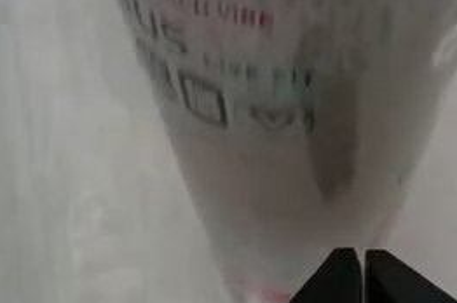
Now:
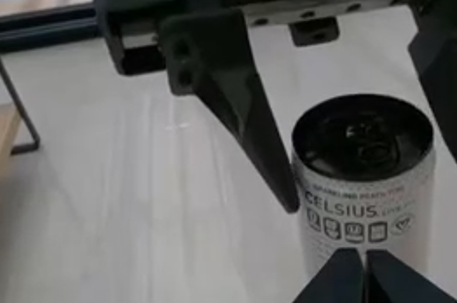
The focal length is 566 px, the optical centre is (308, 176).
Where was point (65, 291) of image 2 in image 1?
out of view
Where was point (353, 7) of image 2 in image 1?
out of view
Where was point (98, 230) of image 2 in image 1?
out of view
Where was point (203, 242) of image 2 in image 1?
out of view
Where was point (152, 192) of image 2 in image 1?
out of view
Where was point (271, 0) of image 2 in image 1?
moved
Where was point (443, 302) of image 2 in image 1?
on the gripper
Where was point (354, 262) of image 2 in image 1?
on the gripper
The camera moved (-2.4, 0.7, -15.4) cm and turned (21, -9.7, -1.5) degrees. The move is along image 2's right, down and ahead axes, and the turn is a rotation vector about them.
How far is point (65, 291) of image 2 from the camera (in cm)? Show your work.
Match in image 1: out of view, so can't triangulate
Depth by eye ≈ 38.4 cm
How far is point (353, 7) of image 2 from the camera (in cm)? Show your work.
Match in image 1: out of view, so can't triangulate
Depth by eye ≈ 25.4 cm
